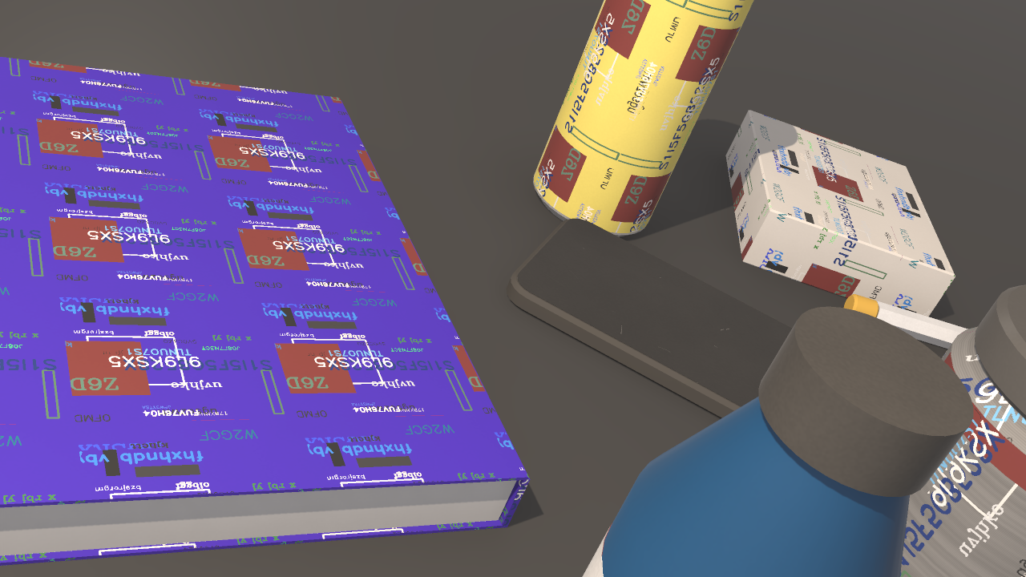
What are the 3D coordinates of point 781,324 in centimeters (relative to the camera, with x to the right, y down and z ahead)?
(10.6, 1.4, 45.1)

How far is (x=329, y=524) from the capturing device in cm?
29.6

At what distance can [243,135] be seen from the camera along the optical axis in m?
0.406

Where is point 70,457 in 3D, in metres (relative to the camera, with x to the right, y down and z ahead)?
(-0.103, 0.039, 0.264)

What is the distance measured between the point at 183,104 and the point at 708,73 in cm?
19.5

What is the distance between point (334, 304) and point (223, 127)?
0.100 meters

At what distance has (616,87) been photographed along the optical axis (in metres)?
0.438

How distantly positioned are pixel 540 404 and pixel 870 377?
205mm

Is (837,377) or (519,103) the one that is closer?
(837,377)

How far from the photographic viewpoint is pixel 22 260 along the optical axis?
31.3cm

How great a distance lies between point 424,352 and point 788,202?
0.726ft

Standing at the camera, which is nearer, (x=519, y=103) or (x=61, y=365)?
(x=61, y=365)

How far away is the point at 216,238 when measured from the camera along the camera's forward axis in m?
0.351

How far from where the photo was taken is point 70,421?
273 mm

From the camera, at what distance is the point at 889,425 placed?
165mm

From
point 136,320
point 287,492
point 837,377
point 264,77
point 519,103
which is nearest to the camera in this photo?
point 837,377

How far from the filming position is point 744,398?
0.399 meters

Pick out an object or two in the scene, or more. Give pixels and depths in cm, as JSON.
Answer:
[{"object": "box", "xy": [833, 216], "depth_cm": 50.0}]
